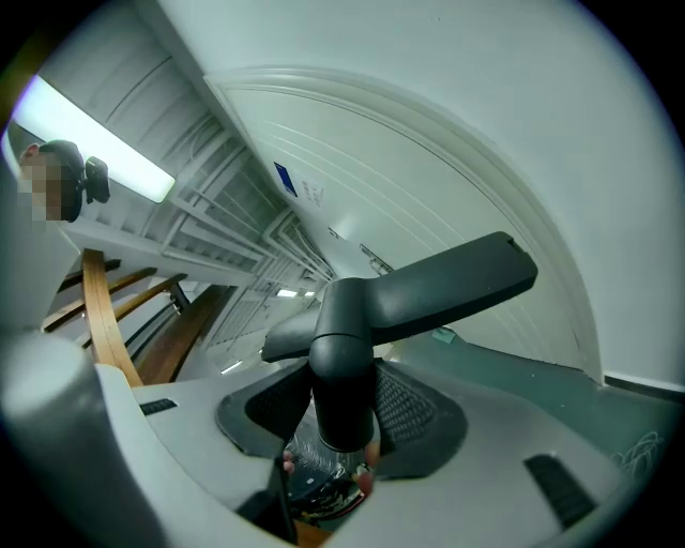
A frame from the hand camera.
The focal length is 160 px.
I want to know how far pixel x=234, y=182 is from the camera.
About 4.4 ft.
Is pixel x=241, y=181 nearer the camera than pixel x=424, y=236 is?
no
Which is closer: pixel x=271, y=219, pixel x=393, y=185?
Pixel x=393, y=185 sits closer.
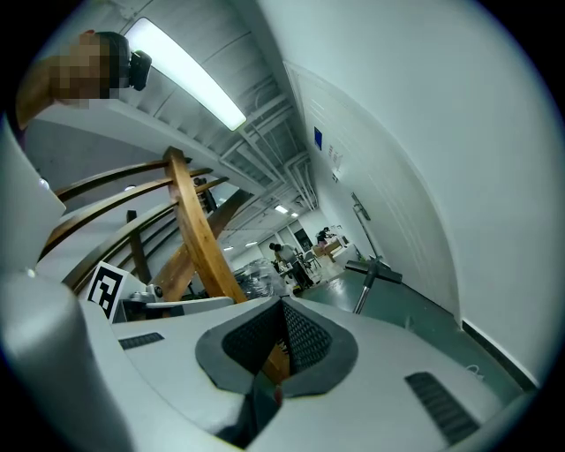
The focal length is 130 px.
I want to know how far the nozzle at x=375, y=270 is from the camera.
About 1.6 ft.
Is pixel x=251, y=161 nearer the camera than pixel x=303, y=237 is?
yes
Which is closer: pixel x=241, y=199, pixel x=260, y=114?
Pixel x=260, y=114 sits closer.
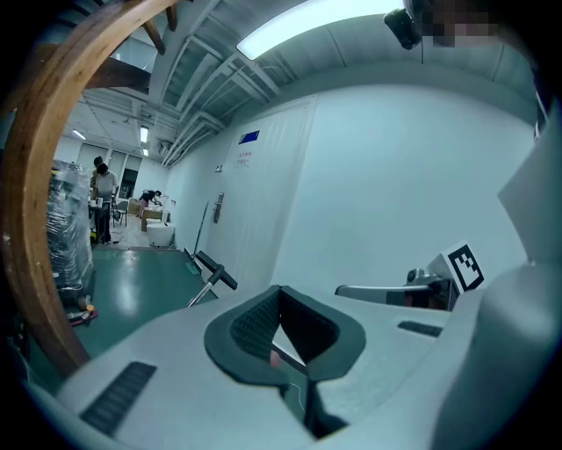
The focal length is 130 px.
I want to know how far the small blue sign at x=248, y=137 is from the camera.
About 4.2 ft.
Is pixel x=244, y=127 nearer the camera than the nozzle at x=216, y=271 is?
no
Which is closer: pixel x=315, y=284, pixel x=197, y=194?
Pixel x=315, y=284 sits closer.
